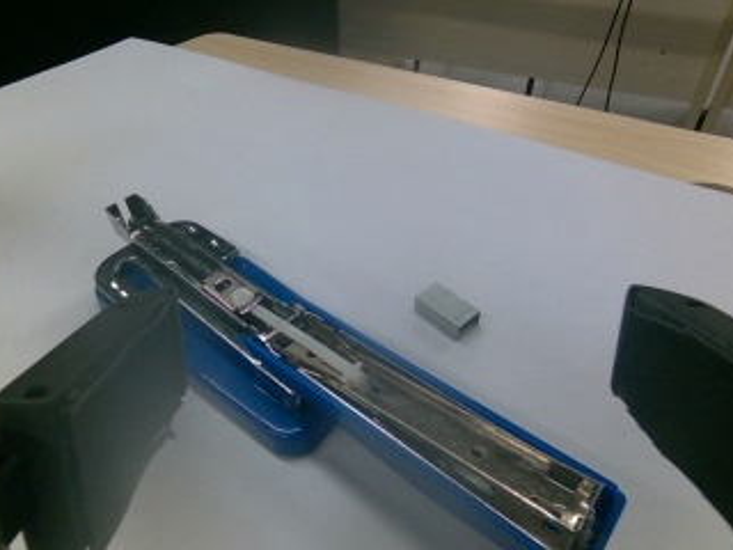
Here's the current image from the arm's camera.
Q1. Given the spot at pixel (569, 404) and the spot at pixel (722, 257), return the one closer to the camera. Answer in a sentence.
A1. In this photo, of the spot at pixel (569, 404) and the spot at pixel (722, 257), the one closer to the camera is the spot at pixel (569, 404).

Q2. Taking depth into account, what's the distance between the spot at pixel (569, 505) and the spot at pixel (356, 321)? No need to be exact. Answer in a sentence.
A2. The 3D distance between the spot at pixel (569, 505) and the spot at pixel (356, 321) comes to 112 millimetres.

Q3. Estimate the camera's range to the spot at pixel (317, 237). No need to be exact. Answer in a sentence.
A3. The spot at pixel (317, 237) sits 248 millimetres from the camera.

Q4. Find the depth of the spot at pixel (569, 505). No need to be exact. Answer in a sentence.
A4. From where the picture was taken, the spot at pixel (569, 505) is about 108 millimetres away.

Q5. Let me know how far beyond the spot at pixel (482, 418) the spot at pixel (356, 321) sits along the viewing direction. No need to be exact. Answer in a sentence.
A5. From the camera, the spot at pixel (356, 321) is more distant than the spot at pixel (482, 418) by 75 millimetres.

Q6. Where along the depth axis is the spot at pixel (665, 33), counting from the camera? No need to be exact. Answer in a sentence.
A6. From the lens, the spot at pixel (665, 33) is about 1150 millimetres away.

